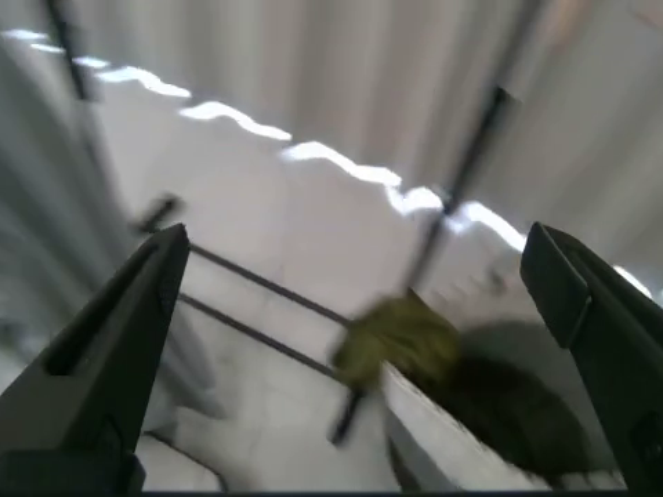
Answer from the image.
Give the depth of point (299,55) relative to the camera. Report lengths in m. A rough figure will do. 1.3 m
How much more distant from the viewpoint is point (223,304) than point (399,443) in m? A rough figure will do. 0.4 m
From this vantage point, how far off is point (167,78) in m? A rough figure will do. 1.6 m
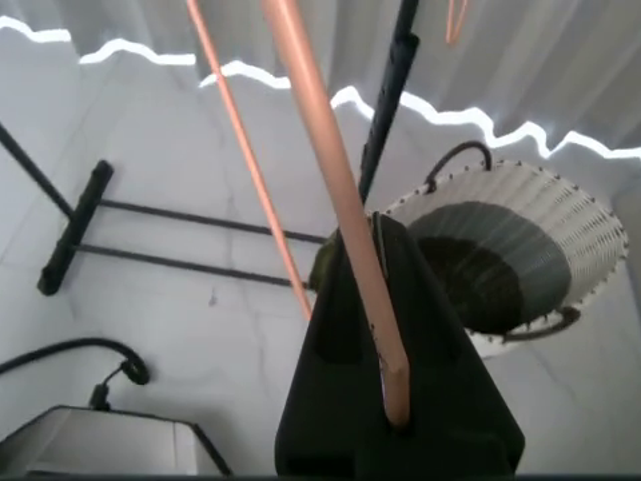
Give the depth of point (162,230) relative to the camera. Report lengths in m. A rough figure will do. 1.2 m
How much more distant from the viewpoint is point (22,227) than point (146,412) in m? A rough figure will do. 0.2 m
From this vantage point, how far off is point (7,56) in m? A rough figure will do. 1.4 m
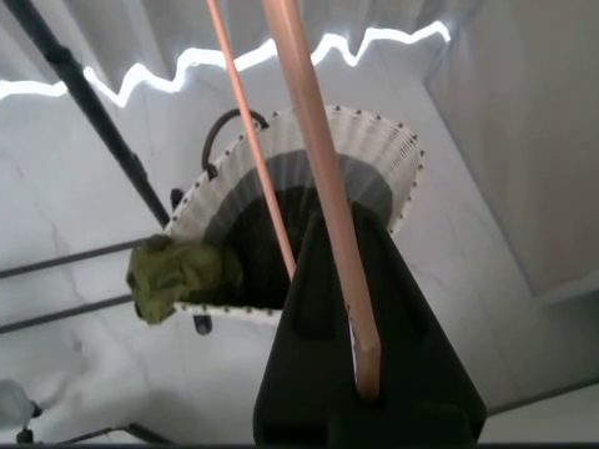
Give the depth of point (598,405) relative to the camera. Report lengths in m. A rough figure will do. 0.9 m
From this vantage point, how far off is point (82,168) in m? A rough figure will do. 1.2 m
